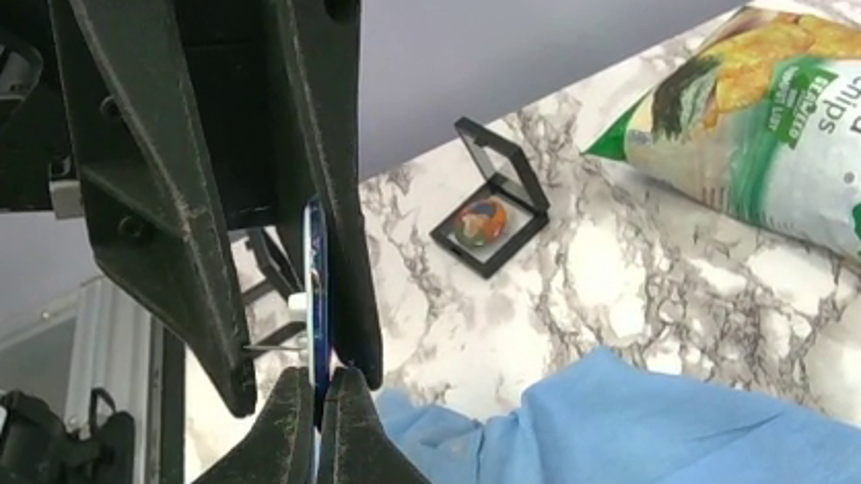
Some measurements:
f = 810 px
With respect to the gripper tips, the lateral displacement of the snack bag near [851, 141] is twenty-eight centimetres to the right.
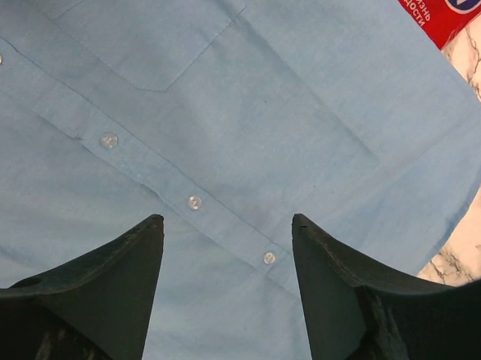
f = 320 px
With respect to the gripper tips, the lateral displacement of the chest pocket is six centimetres to the left.
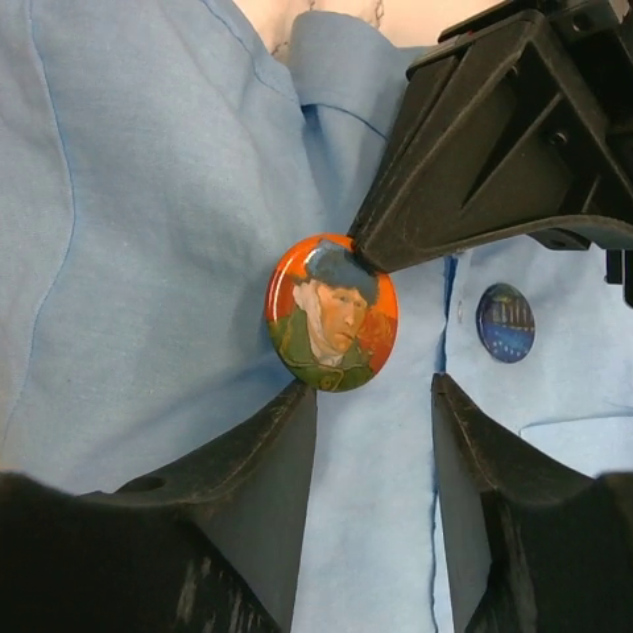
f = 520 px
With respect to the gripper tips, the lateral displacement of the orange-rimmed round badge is one centimetre to the left.
